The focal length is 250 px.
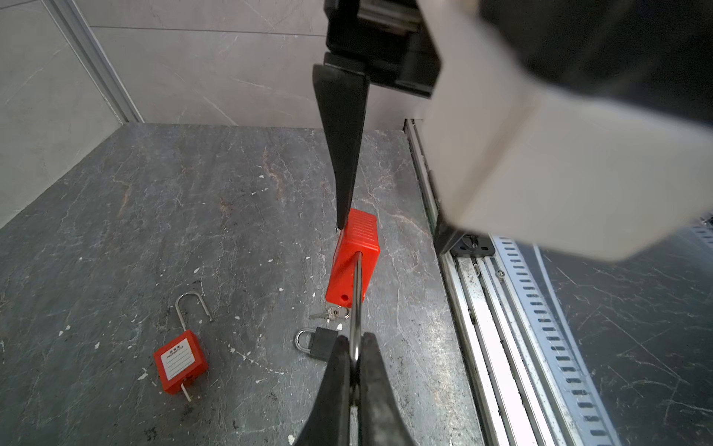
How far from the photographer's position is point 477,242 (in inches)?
15.97

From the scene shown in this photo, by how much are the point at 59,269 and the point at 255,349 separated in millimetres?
322

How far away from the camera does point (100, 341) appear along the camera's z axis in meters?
0.303

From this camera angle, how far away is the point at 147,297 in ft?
1.115

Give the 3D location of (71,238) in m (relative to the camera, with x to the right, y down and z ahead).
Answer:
(-0.451, 0.041, 0.396)

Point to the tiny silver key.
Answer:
(325, 314)

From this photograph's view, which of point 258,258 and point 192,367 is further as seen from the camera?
point 258,258

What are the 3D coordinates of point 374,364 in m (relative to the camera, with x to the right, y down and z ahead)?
(0.006, 0.044, 0.076)

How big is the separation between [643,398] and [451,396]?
0.217 m

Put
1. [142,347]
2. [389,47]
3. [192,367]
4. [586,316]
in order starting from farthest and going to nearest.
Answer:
[586,316] > [142,347] > [192,367] > [389,47]

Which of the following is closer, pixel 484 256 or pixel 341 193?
pixel 341 193

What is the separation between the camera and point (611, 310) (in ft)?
1.138

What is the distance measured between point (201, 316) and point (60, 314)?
17.8cm

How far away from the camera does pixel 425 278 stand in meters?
0.373

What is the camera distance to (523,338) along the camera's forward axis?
0.323m

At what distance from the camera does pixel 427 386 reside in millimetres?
284

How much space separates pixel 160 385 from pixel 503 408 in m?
0.379

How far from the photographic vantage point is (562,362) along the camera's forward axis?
0.303m
